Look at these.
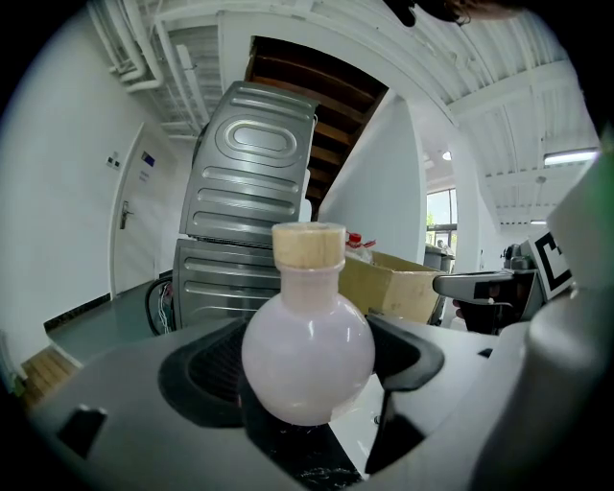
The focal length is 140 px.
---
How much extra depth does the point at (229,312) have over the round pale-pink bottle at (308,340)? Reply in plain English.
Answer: The depth of the point at (229,312) minus the depth of the round pale-pink bottle at (308,340) comes out to 45.4 centimeters.
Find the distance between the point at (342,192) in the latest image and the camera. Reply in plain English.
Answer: The z-distance from the camera to the point at (342,192) in the latest image is 179.7 centimeters.
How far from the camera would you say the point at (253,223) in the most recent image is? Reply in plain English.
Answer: The camera sees the point at (253,223) in the most recent image at a depth of 53.9 centimeters.
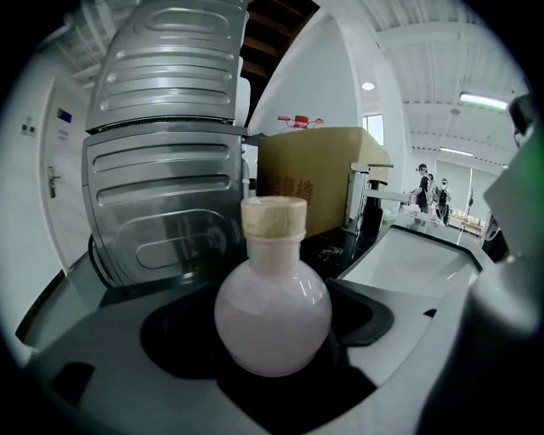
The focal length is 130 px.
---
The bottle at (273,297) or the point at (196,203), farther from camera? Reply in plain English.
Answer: From the camera's viewpoint, the farther of the bottle at (273,297) and the point at (196,203) is the point at (196,203).
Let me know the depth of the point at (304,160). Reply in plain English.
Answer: The image puts the point at (304,160) at a depth of 42.8 centimeters.
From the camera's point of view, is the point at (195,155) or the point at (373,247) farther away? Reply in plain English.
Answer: Out of the point at (373,247) and the point at (195,155), the one further from the camera is the point at (195,155).
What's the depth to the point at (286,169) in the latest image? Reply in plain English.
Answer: The camera's distance to the point at (286,169) in the latest image comes out to 51.5 centimeters.
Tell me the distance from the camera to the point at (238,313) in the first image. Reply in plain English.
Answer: Relative to the camera, the point at (238,313) in the first image sits at a depth of 53.0 centimeters.
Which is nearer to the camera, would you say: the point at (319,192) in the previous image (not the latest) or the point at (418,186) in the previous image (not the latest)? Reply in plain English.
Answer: For the point at (319,192) in the previous image (not the latest) versus the point at (418,186) in the previous image (not the latest), closer to the camera is the point at (418,186) in the previous image (not the latest).
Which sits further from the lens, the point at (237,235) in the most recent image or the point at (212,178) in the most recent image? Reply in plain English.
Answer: As for the point at (212,178) in the most recent image and the point at (237,235) in the most recent image, the farther away is the point at (237,235) in the most recent image.
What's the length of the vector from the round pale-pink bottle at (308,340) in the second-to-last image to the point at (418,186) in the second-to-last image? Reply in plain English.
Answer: The direct distance between the round pale-pink bottle at (308,340) in the second-to-last image and the point at (418,186) in the second-to-last image works out to 118.7 centimeters.
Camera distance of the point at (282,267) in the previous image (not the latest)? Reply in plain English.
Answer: The point at (282,267) in the previous image (not the latest) appears at a camera distance of 7.2 centimeters.
